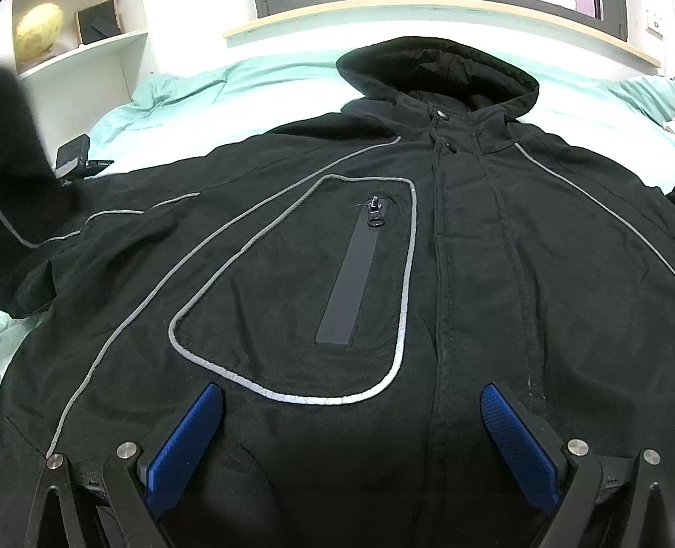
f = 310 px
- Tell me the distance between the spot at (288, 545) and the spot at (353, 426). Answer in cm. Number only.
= 4.8
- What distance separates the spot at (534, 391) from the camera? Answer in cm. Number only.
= 9.4
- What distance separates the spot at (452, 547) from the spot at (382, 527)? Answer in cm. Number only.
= 2.5
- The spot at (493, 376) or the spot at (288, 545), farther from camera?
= spot at (493, 376)
